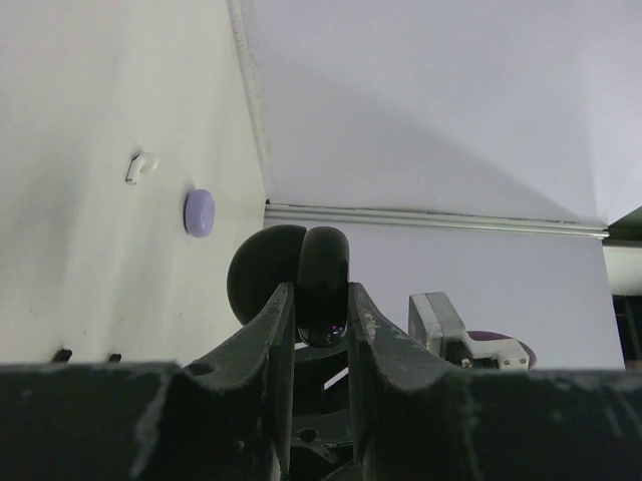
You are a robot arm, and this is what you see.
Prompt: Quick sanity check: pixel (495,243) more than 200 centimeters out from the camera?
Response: No

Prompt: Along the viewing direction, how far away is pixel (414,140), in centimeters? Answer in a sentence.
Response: Pixel (414,140) lies at roughly 76.4 centimeters from the camera.

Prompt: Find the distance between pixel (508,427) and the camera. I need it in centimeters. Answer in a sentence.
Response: The camera sees pixel (508,427) at a depth of 3.2 centimeters.

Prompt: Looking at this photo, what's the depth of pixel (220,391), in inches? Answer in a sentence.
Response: Pixel (220,391) sits 1.7 inches from the camera.

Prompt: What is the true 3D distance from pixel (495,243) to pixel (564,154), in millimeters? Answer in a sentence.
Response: As the crow flies, pixel (495,243) to pixel (564,154) is 315 millimeters.

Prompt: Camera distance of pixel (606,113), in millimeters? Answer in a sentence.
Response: The depth of pixel (606,113) is 668 millimeters.

